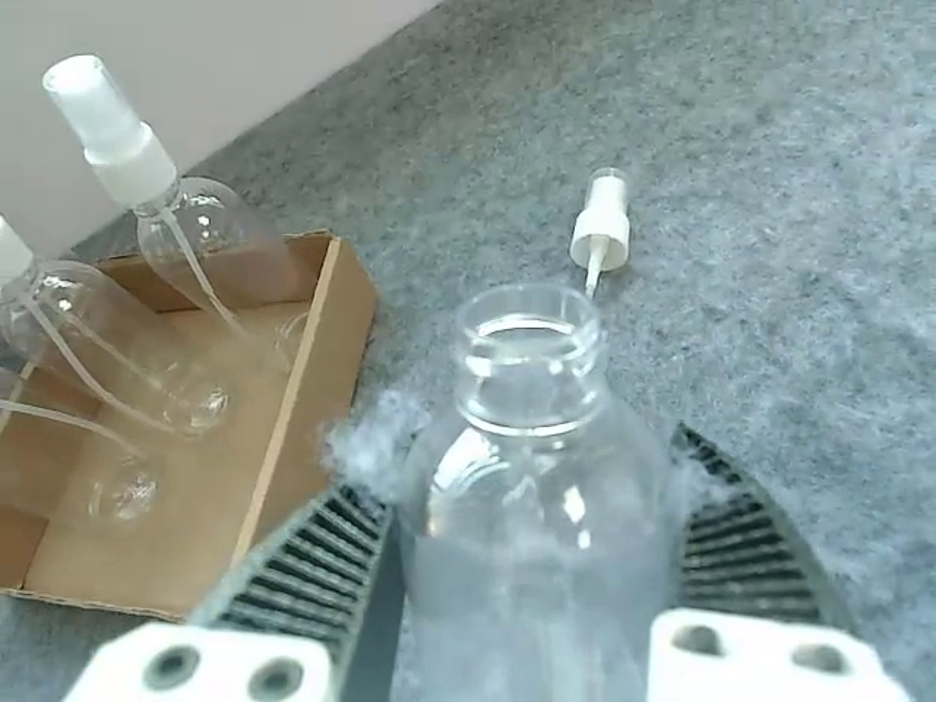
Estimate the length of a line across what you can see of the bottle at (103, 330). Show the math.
True size ≈ 4.1 cm
Edges: (74, 384), (126, 291)
Apparent size = √((126 − 74)² + (384 − 291)²) = 107 px
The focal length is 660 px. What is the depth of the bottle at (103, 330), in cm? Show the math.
Depth = focal length × true size ÷ apparent size = 660 × 4.1 ÷ 107 = 25.3 cm
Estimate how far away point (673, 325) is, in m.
0.249
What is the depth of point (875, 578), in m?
0.187
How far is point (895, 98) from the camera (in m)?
0.267
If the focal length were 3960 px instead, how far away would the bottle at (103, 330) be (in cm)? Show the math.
Depth = focal length × true size ÷ apparent size = 3960 × 4.1 ÷ 107 = 151.7 cm
